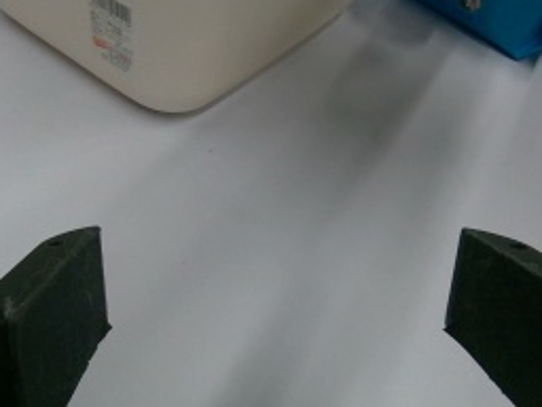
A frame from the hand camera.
**Answer this for the image: the surface at 253,60 closer to the camera than the surface at 390,344?
[A] No [B] Yes**
[A]

**Answer this for the image: the surface at 528,45 closer to the camera than the surface at 288,51?
[A] Yes [B] No**
[B]

**Answer this for the image: the surface at 316,198 closer to the camera than the surface at 43,215?
[A] No [B] Yes**
[A]

**From this vantage point, how far off is the surface at 276,170?
[A] 13.9cm [B] 7.5cm [C] 25.5cm [D] 46.9cm**
[C]

**Straight-line distance, the surface at 316,198 to the surface at 43,215?
[A] 13.6cm [B] 26.6cm**
[A]

**Distance, the surface at 288,51 to the surface at 253,60?
[A] 4.0cm [B] 6.8cm [C] 11.6cm [D] 19.8cm**
[B]

